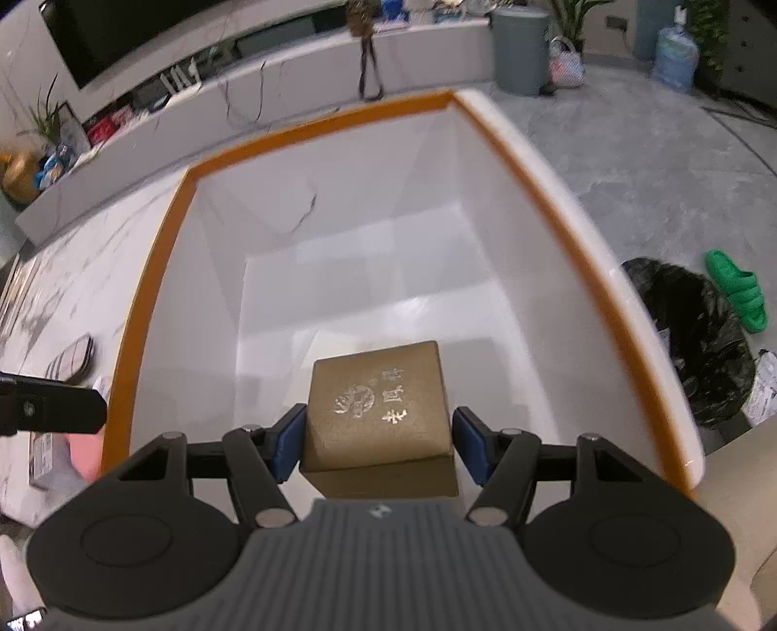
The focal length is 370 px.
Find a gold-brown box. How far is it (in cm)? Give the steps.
Pixel: (379, 421)
Opposite edges: (306, 435), (449, 417)
Span in pixels = √((449 − 306)² + (435 − 417)²) = 144 px
True span ≈ 4.8 cm
Distance from the camera = focal length × true span / span in pixels = 370 × 4.8 / 144 = 12.3 cm
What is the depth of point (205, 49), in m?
1.25
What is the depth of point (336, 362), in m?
0.14
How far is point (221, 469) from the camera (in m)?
0.08
